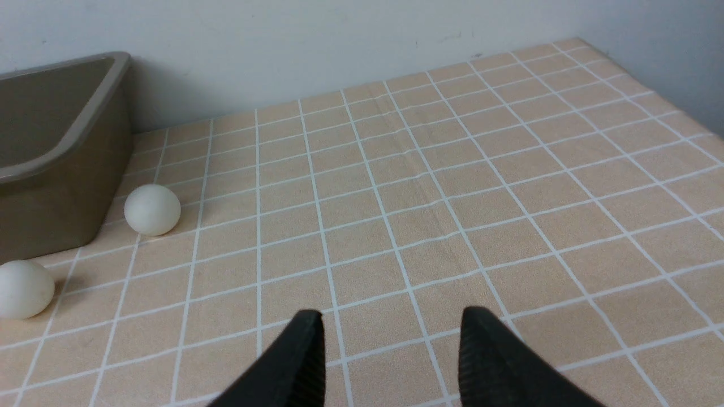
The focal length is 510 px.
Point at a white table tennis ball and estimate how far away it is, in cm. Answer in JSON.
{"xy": [151, 208], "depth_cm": 38.8}
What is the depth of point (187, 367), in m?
0.303
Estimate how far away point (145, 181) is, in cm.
48.1
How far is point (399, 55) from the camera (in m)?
0.568
